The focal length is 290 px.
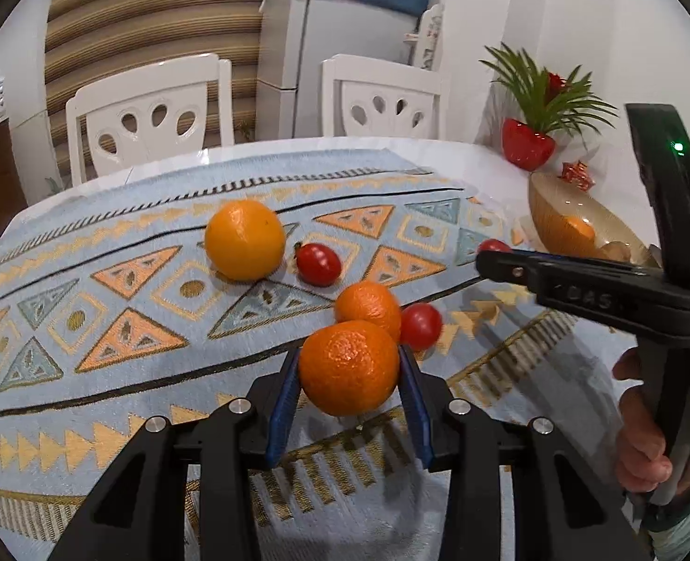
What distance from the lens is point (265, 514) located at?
0.093 meters

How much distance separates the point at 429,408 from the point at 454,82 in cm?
89.4

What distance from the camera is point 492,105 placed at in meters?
0.610

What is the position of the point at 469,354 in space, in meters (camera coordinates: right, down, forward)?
(0.082, 0.048, 0.173)

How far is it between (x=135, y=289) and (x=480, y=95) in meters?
0.842

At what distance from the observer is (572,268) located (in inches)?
3.53

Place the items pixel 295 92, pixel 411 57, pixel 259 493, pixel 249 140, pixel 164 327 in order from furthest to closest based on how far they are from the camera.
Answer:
1. pixel 249 140
2. pixel 295 92
3. pixel 411 57
4. pixel 164 327
5. pixel 259 493

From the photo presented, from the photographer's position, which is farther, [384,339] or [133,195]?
[133,195]

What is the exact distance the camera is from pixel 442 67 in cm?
66.8

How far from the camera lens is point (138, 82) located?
345 millimetres

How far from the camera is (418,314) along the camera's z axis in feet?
0.532

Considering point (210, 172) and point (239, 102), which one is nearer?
point (210, 172)

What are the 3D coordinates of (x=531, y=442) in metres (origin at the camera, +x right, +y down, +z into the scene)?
(0.049, 0.043, 0.056)

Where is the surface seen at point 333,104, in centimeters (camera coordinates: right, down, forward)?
(-2.6, -37.5, 53.5)

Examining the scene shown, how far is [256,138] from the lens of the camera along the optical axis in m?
1.399

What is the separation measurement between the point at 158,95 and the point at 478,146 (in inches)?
31.12

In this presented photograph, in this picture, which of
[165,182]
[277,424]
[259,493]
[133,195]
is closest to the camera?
[277,424]

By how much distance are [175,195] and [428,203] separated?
0.920 ft

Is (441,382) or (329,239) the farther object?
(329,239)

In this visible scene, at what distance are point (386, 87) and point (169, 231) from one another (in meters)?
0.604

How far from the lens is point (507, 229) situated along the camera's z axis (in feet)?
0.974

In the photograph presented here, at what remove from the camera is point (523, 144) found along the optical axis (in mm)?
559

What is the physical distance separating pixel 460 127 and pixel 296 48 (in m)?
0.628
